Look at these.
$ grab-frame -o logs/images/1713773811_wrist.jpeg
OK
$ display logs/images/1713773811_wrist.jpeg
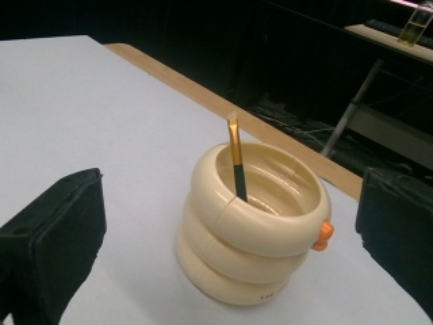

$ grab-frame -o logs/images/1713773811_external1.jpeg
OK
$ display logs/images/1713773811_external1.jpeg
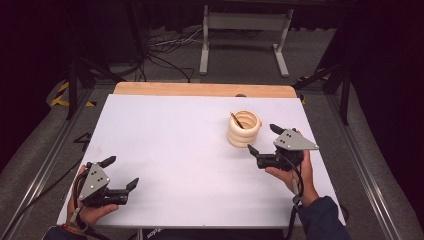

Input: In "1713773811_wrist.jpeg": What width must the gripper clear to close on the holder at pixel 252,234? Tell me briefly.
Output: It's about 3.9 inches across.
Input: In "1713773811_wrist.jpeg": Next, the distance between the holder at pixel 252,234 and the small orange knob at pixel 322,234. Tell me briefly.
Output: I get 1.9 inches.
